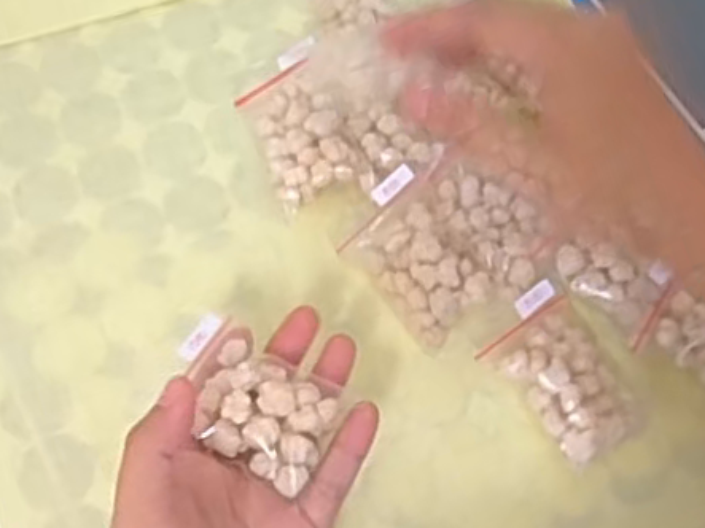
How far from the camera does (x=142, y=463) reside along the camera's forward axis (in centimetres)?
28.9

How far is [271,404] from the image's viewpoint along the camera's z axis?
1.094ft

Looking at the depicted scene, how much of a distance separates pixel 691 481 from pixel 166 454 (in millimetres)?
211

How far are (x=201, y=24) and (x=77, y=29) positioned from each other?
0.196 ft

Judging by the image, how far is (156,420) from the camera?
11.57 inches

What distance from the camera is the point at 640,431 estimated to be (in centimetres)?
38.3

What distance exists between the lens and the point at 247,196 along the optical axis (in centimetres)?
43.1

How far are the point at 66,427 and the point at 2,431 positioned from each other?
0.025 m

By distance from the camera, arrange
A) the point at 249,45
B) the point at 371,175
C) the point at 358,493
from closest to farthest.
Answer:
the point at 358,493 < the point at 371,175 < the point at 249,45

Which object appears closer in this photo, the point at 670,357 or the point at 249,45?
the point at 670,357

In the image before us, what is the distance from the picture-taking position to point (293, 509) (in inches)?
12.88

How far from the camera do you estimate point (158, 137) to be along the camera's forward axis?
443 mm

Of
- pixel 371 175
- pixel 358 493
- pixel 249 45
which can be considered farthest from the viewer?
pixel 249 45

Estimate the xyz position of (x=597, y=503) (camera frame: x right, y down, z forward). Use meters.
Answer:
(0.097, 0.094, 0.376)

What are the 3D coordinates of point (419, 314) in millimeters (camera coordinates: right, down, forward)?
(28, 21, 396)

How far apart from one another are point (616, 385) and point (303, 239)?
0.146 meters

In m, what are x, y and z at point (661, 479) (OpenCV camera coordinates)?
(0.122, 0.085, 0.375)

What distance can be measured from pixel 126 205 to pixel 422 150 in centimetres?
13.3

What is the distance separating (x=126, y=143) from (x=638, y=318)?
23.9 cm

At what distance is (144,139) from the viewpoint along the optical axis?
44.2cm

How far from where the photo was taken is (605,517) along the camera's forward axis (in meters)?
0.374
